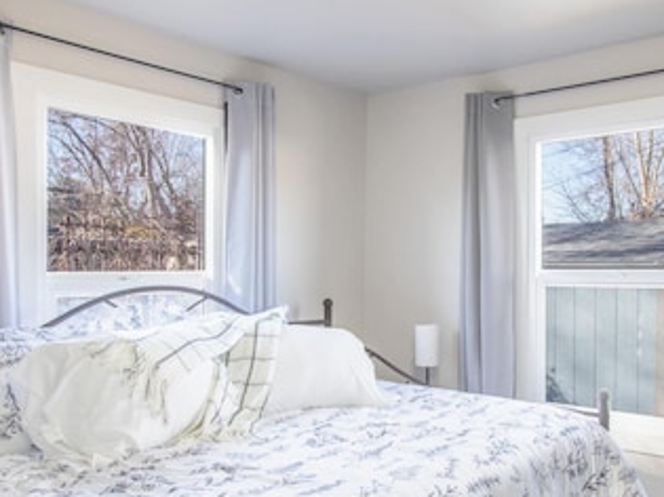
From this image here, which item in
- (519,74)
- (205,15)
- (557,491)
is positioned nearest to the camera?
(557,491)

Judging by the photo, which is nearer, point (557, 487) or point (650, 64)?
point (557, 487)

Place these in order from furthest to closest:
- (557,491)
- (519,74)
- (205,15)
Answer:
(519,74), (205,15), (557,491)

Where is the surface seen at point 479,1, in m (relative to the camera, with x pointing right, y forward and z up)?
(0.61, 2.57, 1.00)

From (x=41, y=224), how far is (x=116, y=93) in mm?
666

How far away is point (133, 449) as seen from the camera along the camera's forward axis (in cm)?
202

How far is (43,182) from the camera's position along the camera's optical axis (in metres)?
2.71

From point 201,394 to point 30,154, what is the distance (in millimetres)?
1227

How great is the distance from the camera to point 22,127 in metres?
2.65

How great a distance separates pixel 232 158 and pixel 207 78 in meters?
0.41

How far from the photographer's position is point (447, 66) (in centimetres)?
344

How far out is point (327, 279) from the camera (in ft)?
12.6

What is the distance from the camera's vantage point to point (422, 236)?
375cm

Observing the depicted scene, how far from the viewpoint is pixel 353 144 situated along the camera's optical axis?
4009 millimetres

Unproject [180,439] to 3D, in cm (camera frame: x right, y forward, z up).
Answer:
(-50, 214, -64)

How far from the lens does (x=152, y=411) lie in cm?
209

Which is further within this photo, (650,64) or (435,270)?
(435,270)

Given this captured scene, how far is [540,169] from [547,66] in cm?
54

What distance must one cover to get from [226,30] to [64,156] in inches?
36.0

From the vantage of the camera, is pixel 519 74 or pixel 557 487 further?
pixel 519 74

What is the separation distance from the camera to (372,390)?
8.86ft

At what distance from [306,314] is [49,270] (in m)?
1.44

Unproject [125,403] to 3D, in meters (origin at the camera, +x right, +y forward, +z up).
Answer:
(-0.64, 2.05, -0.49)
